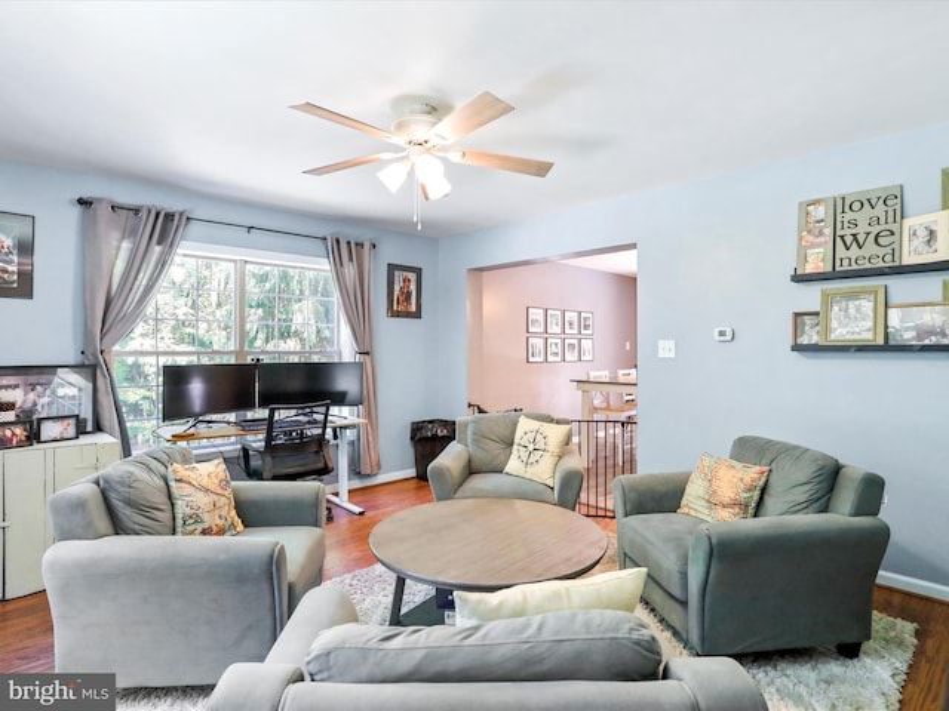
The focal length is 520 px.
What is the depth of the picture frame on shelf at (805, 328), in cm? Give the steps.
Opposite edges: (805, 311), (805, 345)
Actual size ≈ 21.0 cm
Size in the image = 345 − 311 = 34 px
Distance from the camera = focal length × actual size ÷ size in the image = 520 × 21.0 ÷ 34 = 321.2 cm
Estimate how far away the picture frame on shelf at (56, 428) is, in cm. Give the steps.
Opposite edges: (34, 430), (79, 426)
Actual size ≈ 27.7 cm
Size in the image = √((79 − 34)² + (430 − 426)²) = 45 px
Distance from the camera = focal length × actual size ÷ size in the image = 520 × 27.7 ÷ 45 = 320.1 cm
